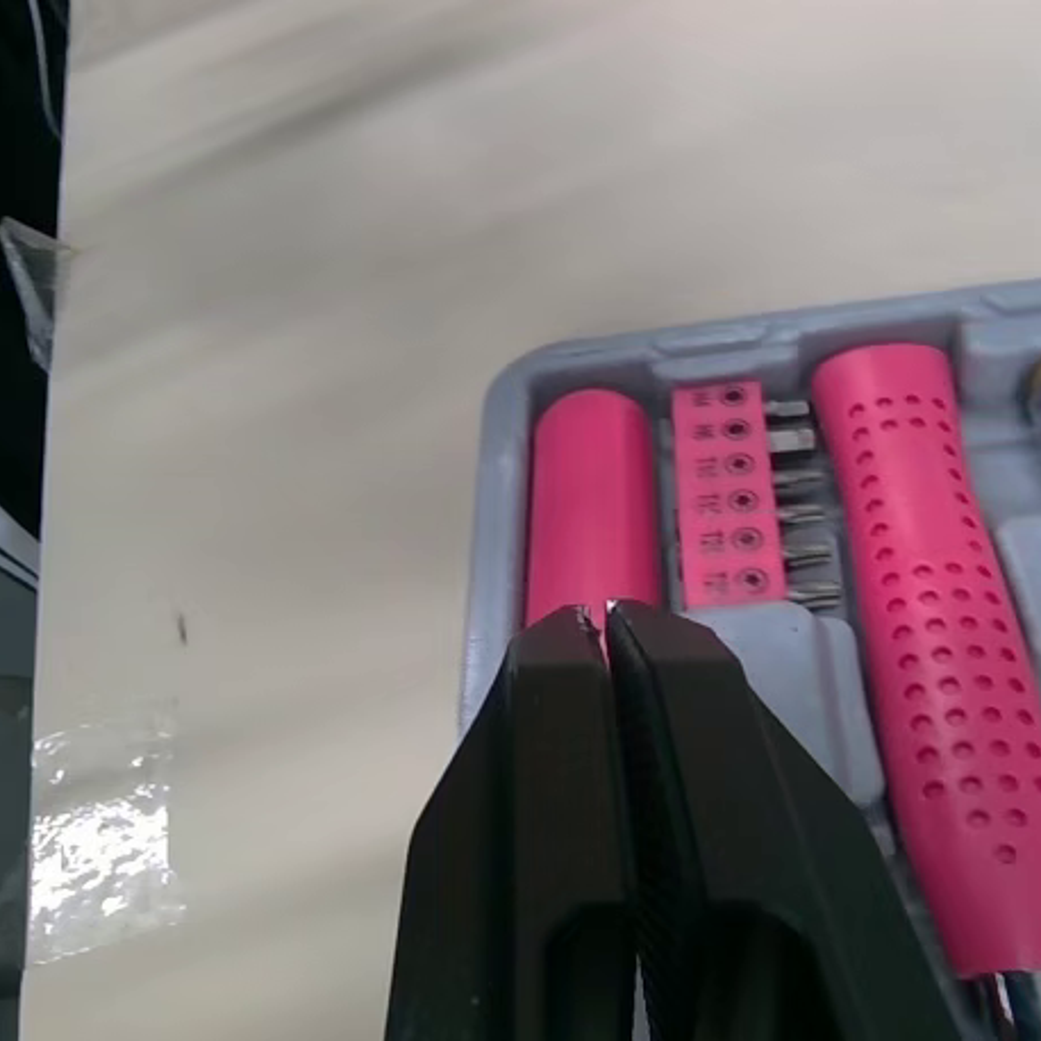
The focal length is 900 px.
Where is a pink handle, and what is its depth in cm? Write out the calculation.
Location: (969, 751)
Edges: (873, 681), (1026, 647)
Apparent size = sqrt((1026 - 873)**2 + (681 - 647)**2) = 157 px
True size ~ 2.2 cm
Depth = focal length * true size / apparent size = 900 * 2.2 / 157 = 12.6 cm
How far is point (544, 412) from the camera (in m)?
0.172
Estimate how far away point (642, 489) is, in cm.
15.6
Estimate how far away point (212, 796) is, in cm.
16.2
